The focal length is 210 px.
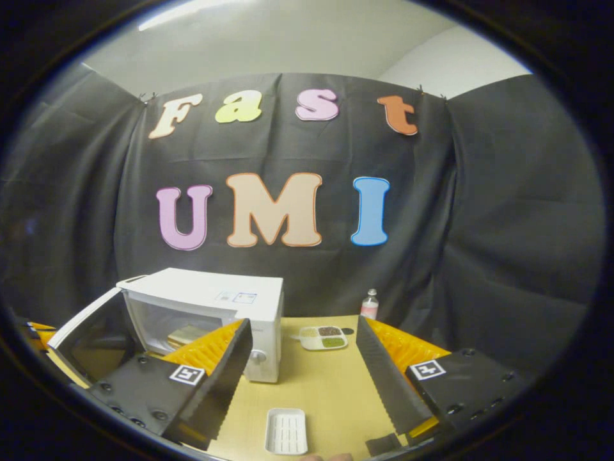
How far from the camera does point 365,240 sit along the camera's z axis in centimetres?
80.9

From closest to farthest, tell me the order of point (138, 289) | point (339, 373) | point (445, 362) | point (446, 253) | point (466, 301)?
1. point (445, 362)
2. point (138, 289)
3. point (339, 373)
4. point (466, 301)
5. point (446, 253)

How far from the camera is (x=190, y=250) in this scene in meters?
0.76

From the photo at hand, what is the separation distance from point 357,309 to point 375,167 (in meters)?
0.69

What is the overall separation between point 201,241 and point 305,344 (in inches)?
23.43

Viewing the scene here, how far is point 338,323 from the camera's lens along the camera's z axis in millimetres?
756

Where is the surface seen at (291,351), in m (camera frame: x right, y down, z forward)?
(-0.048, 0.435, 0.551)

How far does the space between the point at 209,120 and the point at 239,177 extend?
1.297 ft

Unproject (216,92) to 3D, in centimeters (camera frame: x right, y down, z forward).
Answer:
(-45.9, -81.3, 75.1)

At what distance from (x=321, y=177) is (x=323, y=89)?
53.6cm

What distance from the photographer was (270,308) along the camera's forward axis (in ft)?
1.30

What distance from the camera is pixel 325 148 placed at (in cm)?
77.2

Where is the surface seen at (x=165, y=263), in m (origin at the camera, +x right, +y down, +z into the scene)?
(-0.646, 0.168, 0.772)

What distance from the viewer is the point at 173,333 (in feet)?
1.47

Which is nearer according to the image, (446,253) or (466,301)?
(466,301)

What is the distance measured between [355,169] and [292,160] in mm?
254

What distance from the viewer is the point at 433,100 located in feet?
2.55

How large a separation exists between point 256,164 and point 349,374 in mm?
879

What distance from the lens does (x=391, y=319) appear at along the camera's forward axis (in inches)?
33.66

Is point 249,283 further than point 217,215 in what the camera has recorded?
No

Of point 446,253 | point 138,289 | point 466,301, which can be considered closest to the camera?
point 138,289

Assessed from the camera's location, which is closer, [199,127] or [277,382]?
[277,382]

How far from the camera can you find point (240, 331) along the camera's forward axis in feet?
0.39
